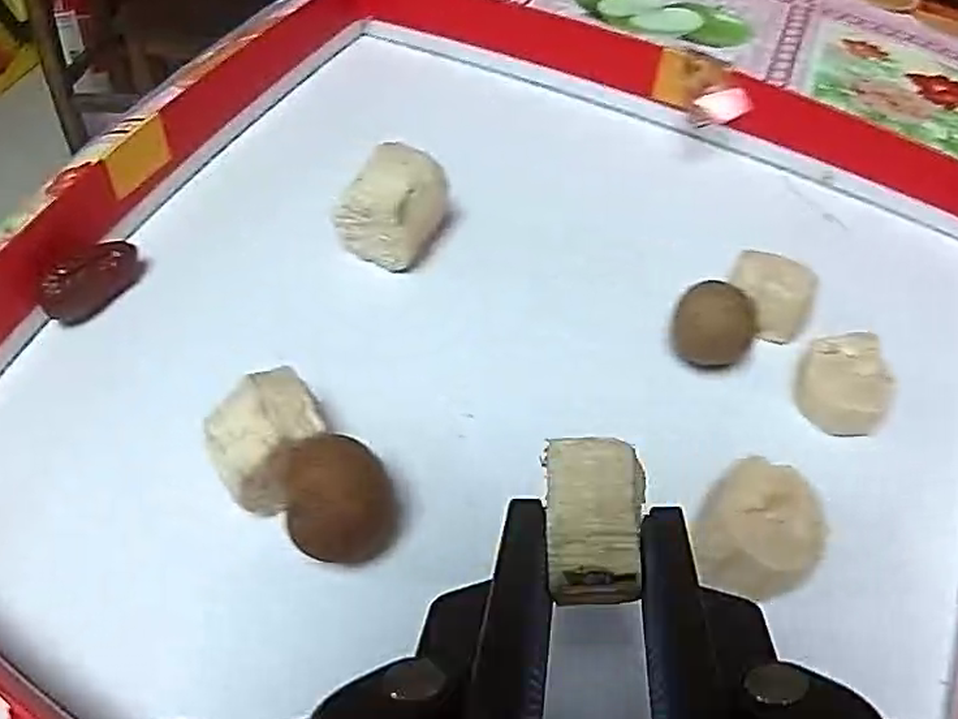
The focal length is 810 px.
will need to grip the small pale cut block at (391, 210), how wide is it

2.7 cm

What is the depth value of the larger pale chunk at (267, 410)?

15.4 cm

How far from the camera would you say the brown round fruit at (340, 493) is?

15.0 cm

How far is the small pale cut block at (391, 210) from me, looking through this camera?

20.0 cm

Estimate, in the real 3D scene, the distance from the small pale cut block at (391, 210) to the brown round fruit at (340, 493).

8.0 cm

